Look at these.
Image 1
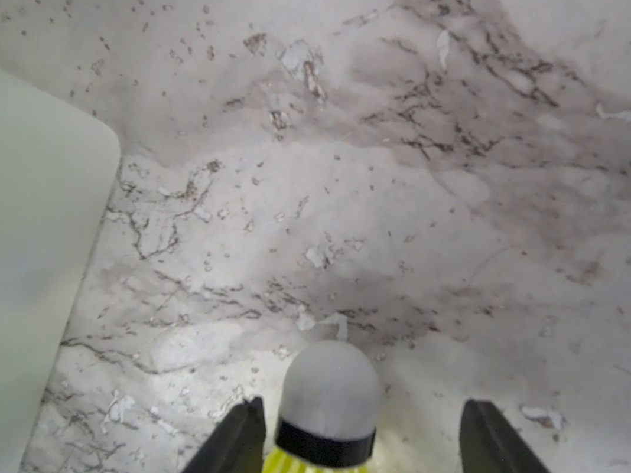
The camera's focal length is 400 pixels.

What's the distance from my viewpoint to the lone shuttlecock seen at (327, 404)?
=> Somewhere near 97 mm.
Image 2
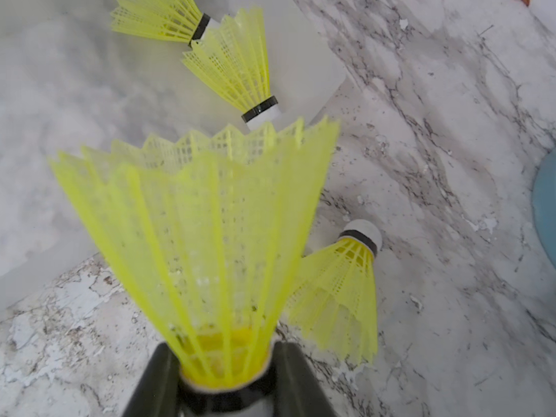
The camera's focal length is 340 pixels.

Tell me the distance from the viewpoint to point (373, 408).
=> I'd say 237 mm.
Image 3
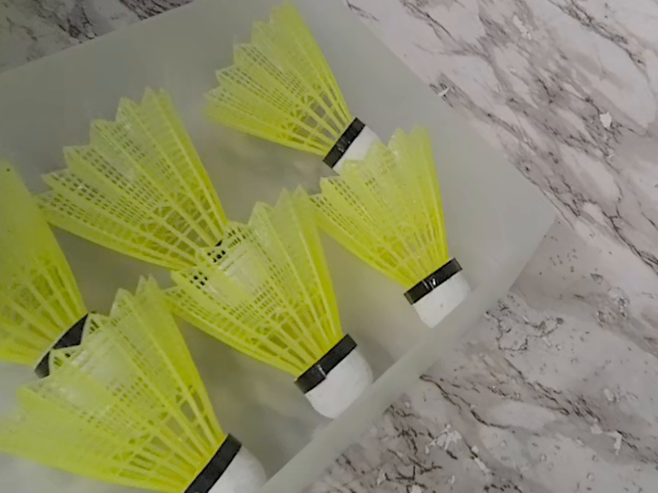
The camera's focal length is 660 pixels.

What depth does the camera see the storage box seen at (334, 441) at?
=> Close to 246 mm.
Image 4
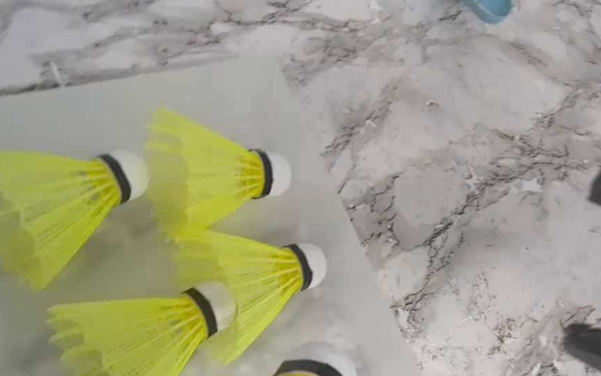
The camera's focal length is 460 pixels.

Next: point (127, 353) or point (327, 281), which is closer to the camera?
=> Point (127, 353) is in front.
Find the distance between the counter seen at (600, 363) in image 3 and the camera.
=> Estimated at 294 mm.
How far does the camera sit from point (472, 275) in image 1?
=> About 106 mm.
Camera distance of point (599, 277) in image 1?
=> About 98 mm from the camera.
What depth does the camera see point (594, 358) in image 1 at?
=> Somewhere near 101 mm.
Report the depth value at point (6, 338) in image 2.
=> Maybe 178 mm.
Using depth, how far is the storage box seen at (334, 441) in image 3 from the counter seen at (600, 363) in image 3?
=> roughly 135 mm
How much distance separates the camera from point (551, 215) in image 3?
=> Looks like 269 mm.
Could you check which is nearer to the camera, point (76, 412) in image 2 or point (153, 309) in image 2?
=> It looks like point (153, 309) in image 2 is nearer.
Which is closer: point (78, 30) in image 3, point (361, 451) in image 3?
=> The nearer one is point (361, 451) in image 3.
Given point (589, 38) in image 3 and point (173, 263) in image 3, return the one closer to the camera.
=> I'd say point (173, 263) in image 3.
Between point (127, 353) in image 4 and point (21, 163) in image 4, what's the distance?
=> Around 92 mm, point to point.
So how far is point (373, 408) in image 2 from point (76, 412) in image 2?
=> Around 177 mm.
